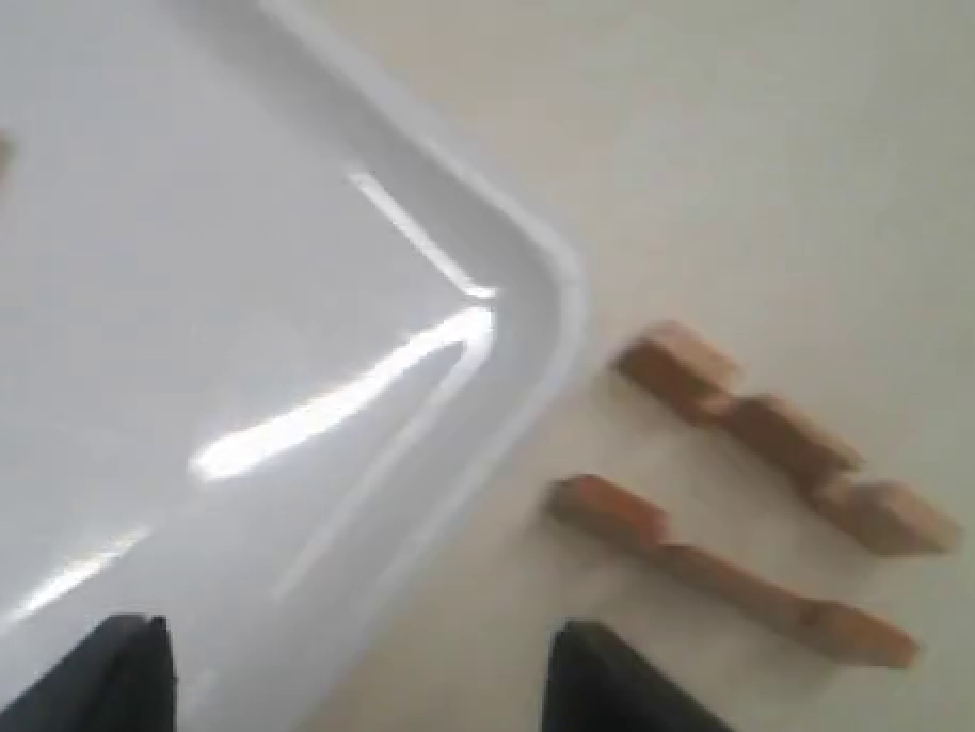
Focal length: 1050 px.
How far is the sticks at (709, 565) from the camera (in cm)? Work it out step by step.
Physical size ≈ 8.0 cm
Edge pixels: (553, 486), (907, 665)
Apparent size = √((907 - 553)² + (665 - 486)²) = 397 px
Distance from the camera = focal length · physical size / apparent size = 1050 · 8.0 / 397 = 21.2 cm
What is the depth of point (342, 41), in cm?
23.1
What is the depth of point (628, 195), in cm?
23.6
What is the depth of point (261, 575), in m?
0.216
